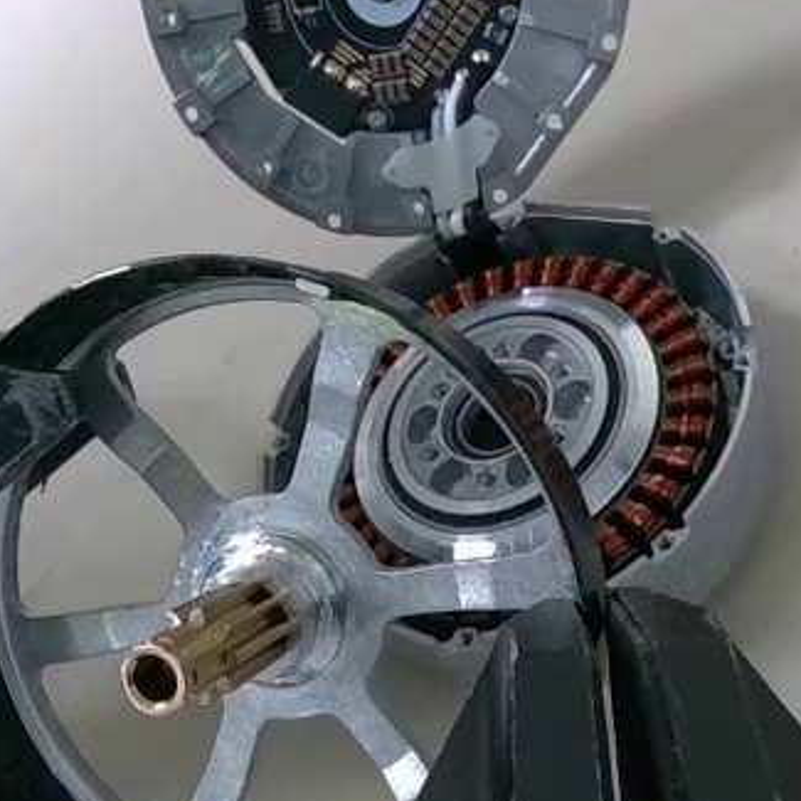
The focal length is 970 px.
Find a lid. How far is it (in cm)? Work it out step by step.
Pixel: (390, 80)
Edges: (171, 83), (600, 83)
Size in pixels = 600 - 171 = 429 px
Actual size: about 8.1 cm
Distance = focal length * actual size / size in pixels = 970 * 8.1 / 429 = 18.3 cm
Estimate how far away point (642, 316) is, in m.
0.167
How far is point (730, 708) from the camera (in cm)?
7.6
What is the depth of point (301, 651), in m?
0.108
